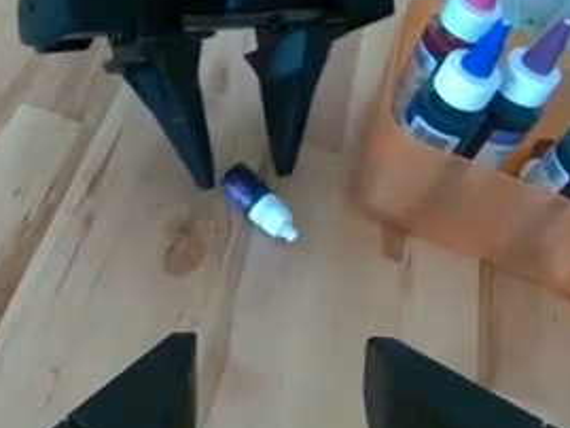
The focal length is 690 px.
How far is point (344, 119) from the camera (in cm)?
42.0
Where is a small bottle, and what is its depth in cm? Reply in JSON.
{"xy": [251, 193], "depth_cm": 35.0}
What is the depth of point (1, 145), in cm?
34.7
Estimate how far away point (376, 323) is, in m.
0.340
